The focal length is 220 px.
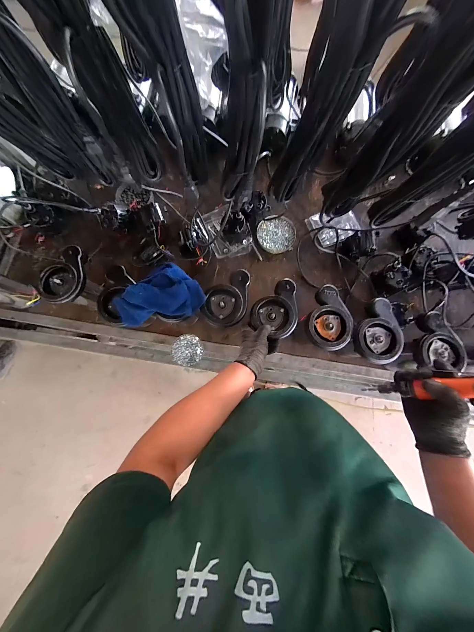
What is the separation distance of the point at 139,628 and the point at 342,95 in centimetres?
50.5

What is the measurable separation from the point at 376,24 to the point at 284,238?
0.616m

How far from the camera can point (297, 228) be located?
818mm

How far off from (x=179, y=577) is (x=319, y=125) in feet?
1.612

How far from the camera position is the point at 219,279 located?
0.797m

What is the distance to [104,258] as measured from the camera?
80.4cm

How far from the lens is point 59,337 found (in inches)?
28.75

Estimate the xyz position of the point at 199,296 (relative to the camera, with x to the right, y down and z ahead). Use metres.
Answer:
(-0.097, -0.050, 0.568)

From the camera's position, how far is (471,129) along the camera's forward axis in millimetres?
272

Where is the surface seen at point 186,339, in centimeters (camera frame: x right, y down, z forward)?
(-16.7, 7.7, 72.2)

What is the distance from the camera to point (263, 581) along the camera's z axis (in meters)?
0.164

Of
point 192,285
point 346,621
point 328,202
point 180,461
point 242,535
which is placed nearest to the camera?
point 346,621

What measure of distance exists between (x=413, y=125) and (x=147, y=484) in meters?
0.529

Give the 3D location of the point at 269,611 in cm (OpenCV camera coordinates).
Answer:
(2.2, 20.4, 15.1)

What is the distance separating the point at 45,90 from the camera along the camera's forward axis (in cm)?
30.5

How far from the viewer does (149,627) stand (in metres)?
0.141

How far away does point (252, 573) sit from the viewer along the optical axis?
167 mm

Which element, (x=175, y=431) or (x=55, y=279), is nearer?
(x=175, y=431)

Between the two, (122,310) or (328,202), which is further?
(122,310)

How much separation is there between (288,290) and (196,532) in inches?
19.89

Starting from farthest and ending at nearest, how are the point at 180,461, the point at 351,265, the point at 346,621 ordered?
the point at 351,265 > the point at 180,461 > the point at 346,621

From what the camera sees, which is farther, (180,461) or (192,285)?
(192,285)

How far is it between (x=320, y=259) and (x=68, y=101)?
72.3cm
